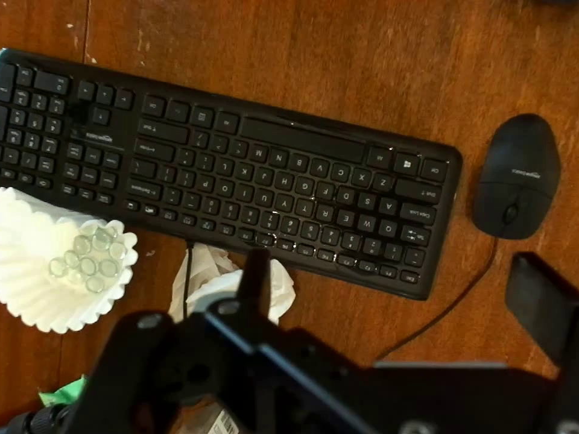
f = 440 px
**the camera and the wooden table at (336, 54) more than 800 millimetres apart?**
Nope.

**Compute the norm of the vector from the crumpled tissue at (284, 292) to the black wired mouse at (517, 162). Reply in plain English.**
That's roughly 229 millimetres.

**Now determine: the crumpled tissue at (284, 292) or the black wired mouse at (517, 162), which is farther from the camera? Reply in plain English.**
That would be the crumpled tissue.

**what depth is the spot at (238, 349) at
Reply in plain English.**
I'd say 104 millimetres.

